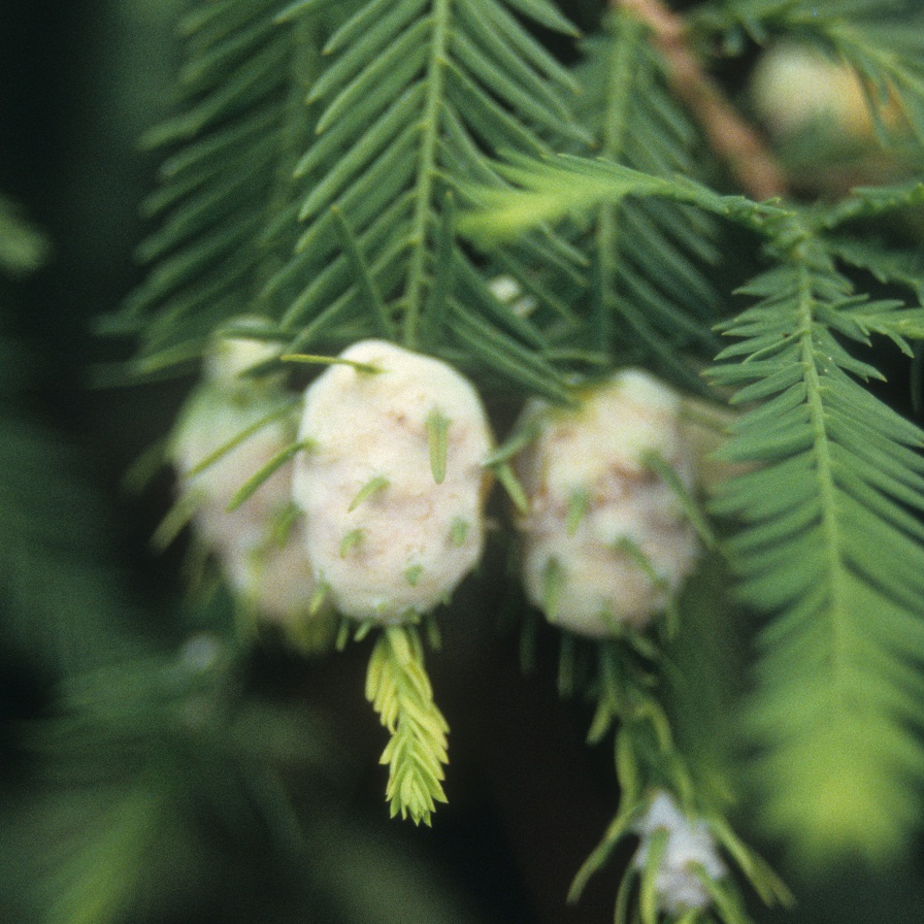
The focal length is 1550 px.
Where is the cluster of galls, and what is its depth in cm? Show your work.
Position in the image: (426, 495)
Opposite edges: (186, 406), (671, 596)
Apparent size = sqrt((671 - 186)**2 + (596 - 406)**2) = 521 px
Physical size ~ 3.7 cm
Depth = focal length * physical size / apparent size = 1550 * 3.7 / 521 = 11.0 cm
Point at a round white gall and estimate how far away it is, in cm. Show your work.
Position in the image: (392, 480)
Opposite edges: (389, 343), (389, 621)
Apparent size = 621 - 343 = 278 px
Physical size ~ 1.9 cm
Depth = focal length * physical size / apparent size = 1550 * 1.9 / 278 = 10.6 cm
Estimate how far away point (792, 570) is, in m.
0.088
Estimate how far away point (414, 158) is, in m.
0.115
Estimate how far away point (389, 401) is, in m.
0.105
